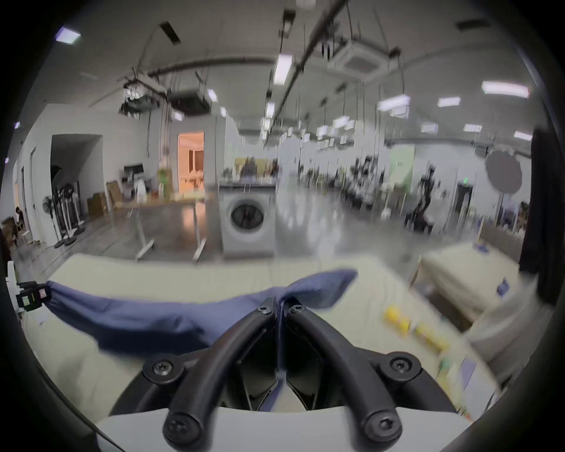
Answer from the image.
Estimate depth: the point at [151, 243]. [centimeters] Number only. 175.4
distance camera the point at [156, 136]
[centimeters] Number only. 428.8
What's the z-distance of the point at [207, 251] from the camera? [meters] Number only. 1.874
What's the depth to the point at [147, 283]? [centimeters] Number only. 52.5
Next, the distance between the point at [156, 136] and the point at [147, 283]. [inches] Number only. 254.5
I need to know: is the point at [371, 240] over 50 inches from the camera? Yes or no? yes
